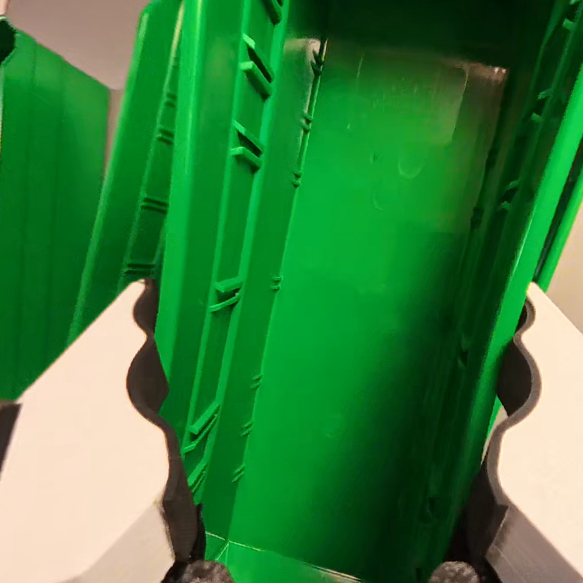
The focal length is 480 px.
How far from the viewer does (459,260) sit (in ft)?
0.642

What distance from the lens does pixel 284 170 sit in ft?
0.628

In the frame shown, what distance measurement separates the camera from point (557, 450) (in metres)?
0.074

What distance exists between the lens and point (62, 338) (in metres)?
0.442

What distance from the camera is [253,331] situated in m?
0.194

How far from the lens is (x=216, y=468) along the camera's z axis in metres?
0.188

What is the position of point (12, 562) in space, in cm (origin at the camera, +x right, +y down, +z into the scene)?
(-3.5, 3.5, 6.2)

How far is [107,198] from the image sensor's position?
32.2 centimetres

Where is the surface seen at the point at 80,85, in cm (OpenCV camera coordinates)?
(-17.6, -17.2, 44.0)

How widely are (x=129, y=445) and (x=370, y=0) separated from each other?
0.191m

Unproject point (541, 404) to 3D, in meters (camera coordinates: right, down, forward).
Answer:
(0.045, 0.021, 0.082)

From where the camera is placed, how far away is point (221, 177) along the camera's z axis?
0.470ft

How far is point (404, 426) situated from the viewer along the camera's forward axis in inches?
8.13

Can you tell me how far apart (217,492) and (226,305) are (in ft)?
0.282
